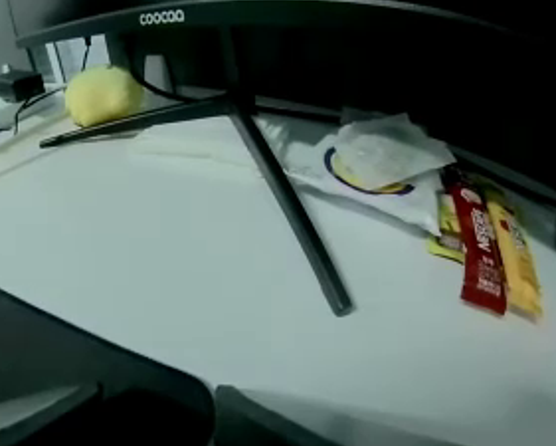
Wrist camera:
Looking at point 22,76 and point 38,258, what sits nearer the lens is point 38,258.
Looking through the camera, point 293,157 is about 0.24 m away.
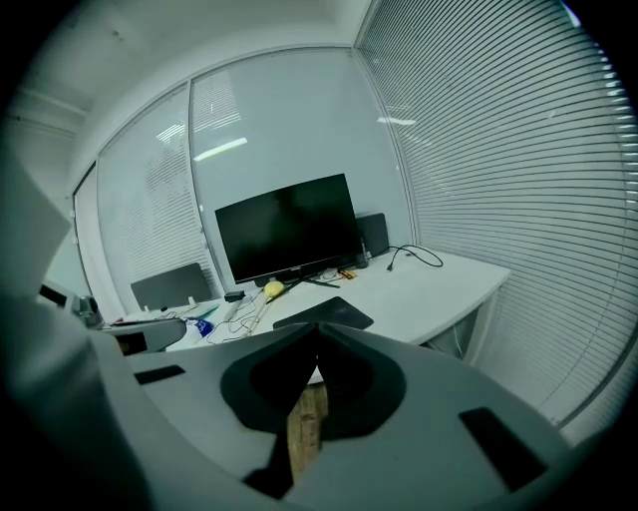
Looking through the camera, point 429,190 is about 0.68 m away.
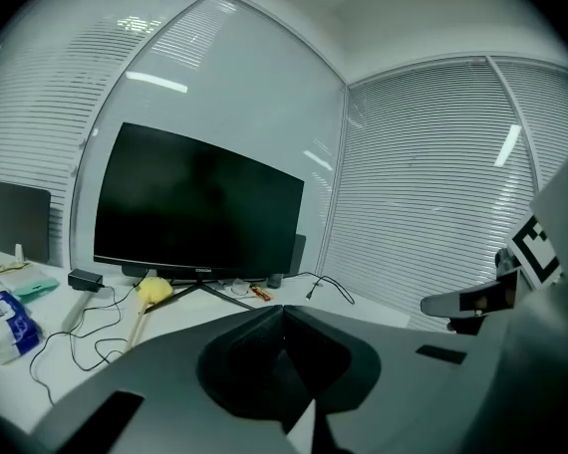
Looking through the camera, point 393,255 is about 0.67 m away.
